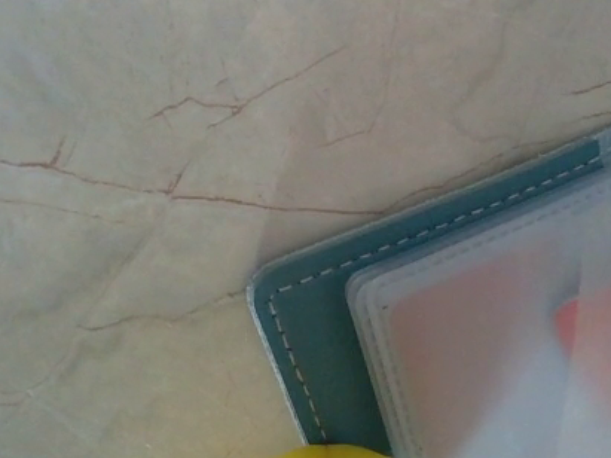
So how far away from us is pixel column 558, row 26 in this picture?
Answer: Roughly 8.8 cm.
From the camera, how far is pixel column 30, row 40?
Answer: Roughly 7.1 cm.
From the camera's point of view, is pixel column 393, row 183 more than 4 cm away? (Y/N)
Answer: Y.
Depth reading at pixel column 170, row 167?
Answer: Roughly 7.8 cm.
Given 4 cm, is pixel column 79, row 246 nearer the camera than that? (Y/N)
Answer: N.
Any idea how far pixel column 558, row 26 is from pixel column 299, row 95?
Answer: Roughly 4.2 cm.
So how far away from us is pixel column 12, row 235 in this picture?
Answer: Roughly 7.5 cm.
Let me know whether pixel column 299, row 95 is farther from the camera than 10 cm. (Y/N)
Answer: N.
